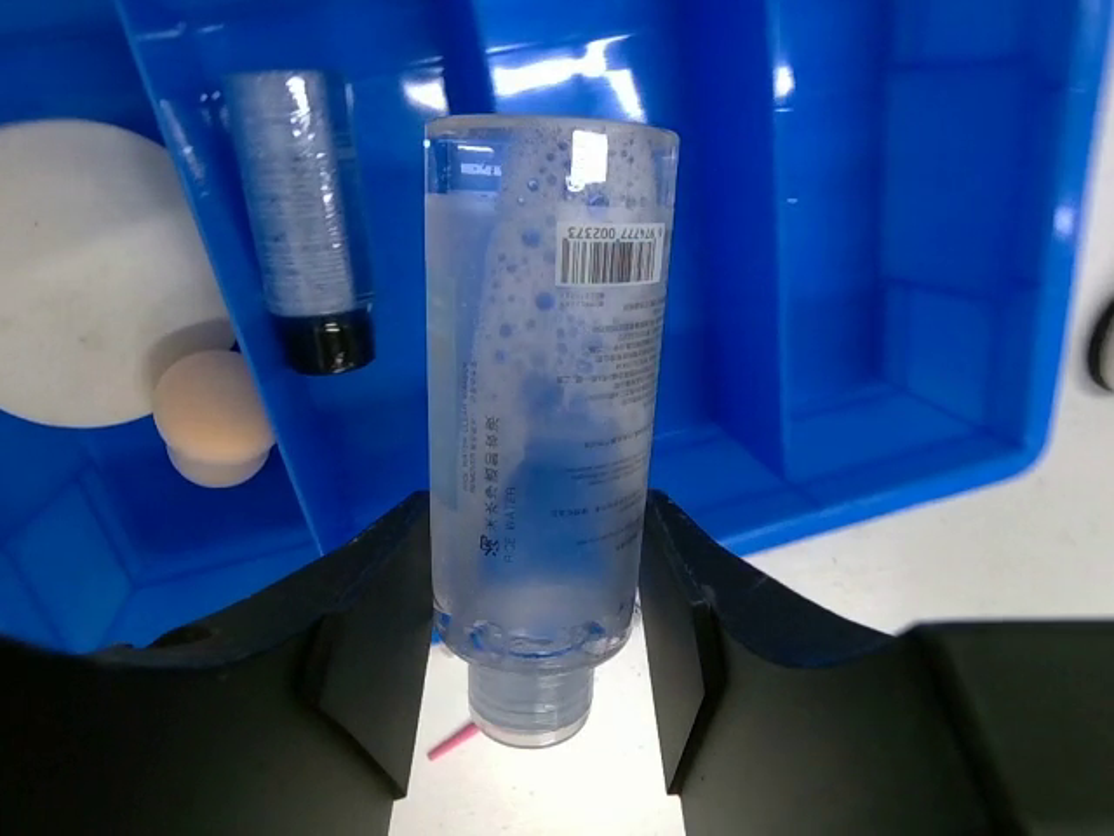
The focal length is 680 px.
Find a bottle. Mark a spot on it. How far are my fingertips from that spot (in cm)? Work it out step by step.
Where the fingertips would meet: pixel (535, 502), depth ≈ 14.9 cm
Bottle: pixel (547, 209), depth ≈ 9.8 cm
Ahead = object depth − fingertip depth = 9.8 − 14.9 = -5.1 cm
Right of the fingertips ≈ 0.4 cm
Down from the fingertips ≈ -4.8 cm
Total distance = √(ahead² + right² + down²) = √((-5.1)² + 0.4² + (-4.8)²) = 7.0 cm
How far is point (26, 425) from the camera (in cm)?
21.5
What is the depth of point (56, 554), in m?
0.22
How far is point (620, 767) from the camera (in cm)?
37.8
